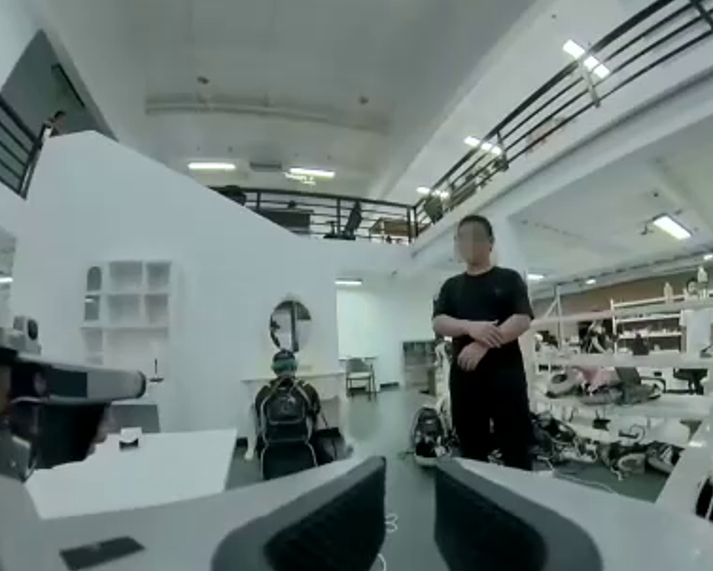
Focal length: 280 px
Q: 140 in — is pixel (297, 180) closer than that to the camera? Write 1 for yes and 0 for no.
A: 0
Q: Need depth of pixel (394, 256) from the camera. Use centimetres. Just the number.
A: 533.6
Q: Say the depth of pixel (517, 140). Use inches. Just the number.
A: 116.6
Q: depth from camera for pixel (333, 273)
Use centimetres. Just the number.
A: 340.3
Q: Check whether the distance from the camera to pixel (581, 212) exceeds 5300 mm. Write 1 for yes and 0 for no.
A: 0
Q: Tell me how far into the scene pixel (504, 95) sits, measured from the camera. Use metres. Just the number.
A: 4.607
